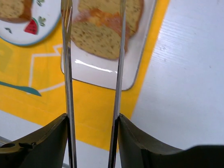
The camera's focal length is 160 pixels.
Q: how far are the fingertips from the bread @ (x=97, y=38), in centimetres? 18.1 centimetres
